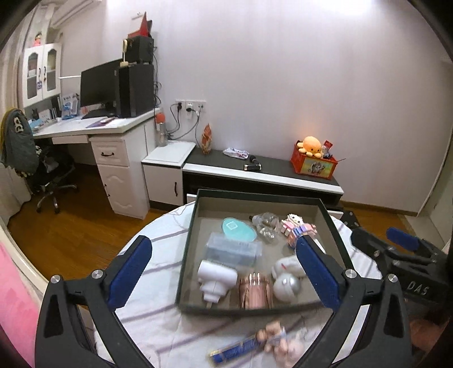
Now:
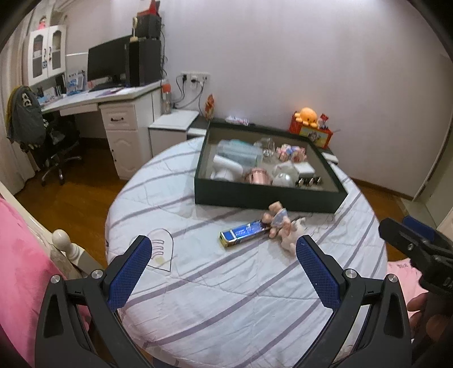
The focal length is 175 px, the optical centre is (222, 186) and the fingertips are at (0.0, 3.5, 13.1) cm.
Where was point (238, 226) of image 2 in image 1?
[229, 345]
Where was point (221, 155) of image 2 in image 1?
[211, 256]
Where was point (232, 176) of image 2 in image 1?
[223, 288]
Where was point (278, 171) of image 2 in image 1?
[282, 271]
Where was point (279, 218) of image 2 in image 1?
[275, 340]
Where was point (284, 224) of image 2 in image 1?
[281, 349]
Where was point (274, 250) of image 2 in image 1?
[269, 363]
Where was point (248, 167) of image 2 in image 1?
[245, 267]
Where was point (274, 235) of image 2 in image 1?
[269, 351]
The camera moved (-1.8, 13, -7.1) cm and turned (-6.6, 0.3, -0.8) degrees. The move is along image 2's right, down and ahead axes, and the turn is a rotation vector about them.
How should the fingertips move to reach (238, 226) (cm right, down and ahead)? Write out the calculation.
In image 1: (229, 345)
Lens distortion: too large to triangulate
Depth by eye ~ 25.9 cm
Right of the camera ~ 2.5 cm
Down from the camera ~ 6.1 cm
Offset = (right, down, depth) - fingertips = (2.5, 6.1, 25.9) - (0.0, 3.5, 13.1) = (2.5, 2.6, 12.8) cm
Is that point where the fingertips would close? no
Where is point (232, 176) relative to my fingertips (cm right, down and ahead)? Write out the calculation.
In image 1: (223, 288)
Lens distortion: too large to triangulate
Depth by eye ~ 29.3 cm
Right of the camera = (x - centre x) * depth / focal length = (232 - 222) * 29.3 / 175 = 1.7 cm
Down from the camera = (y - centre y) * depth / focal length = (176 - 186) * 29.3 / 175 = -1.7 cm
Offset = (right, down, depth) - fingertips = (1.7, -1.7, 29.3) - (0.0, 3.5, 13.1) = (1.7, -5.2, 16.2) cm
Is that point where the fingertips would close? no
